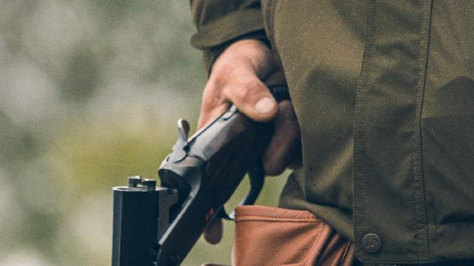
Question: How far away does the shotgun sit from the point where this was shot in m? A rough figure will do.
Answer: 1.5

